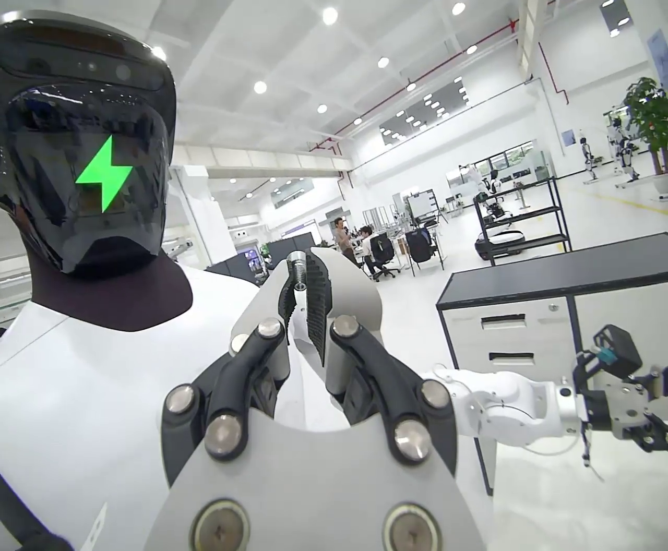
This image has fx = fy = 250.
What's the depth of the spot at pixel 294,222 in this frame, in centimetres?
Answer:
About 688.7 cm
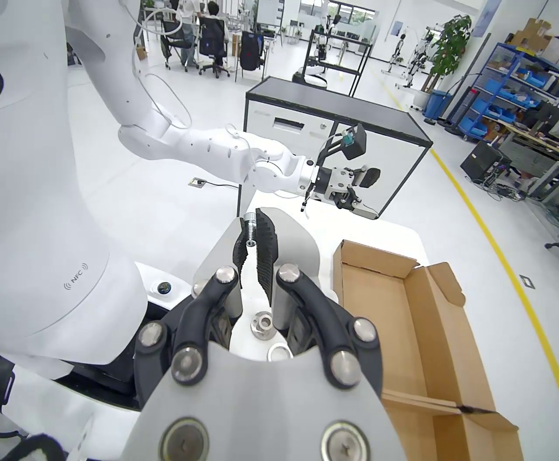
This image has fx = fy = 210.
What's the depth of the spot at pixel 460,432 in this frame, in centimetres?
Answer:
About 30.1 cm
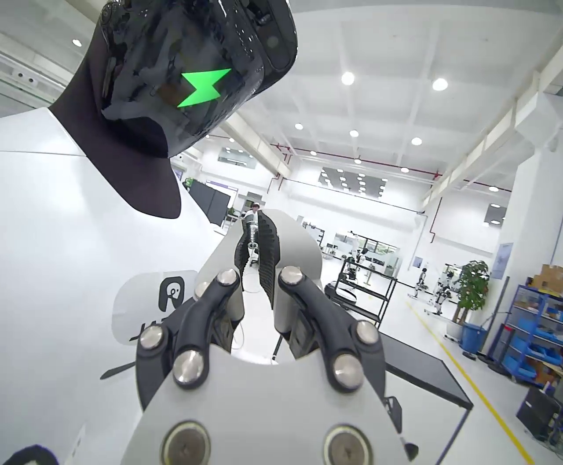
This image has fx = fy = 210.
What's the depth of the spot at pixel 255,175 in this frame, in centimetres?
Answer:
About 697.9 cm
